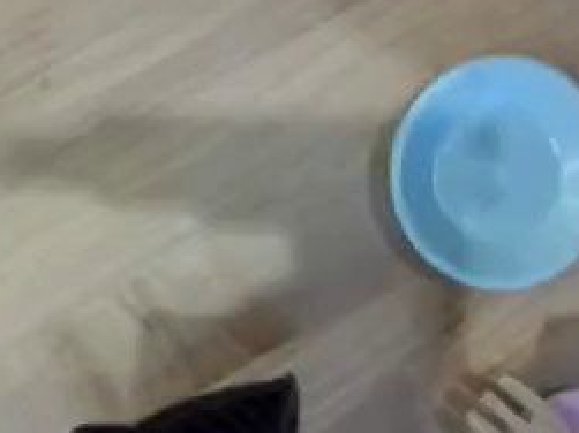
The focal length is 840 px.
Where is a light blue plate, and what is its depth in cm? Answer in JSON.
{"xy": [501, 148], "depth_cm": 30.0}
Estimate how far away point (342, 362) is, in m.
0.31
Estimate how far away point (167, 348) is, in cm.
30.1
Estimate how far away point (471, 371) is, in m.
0.31
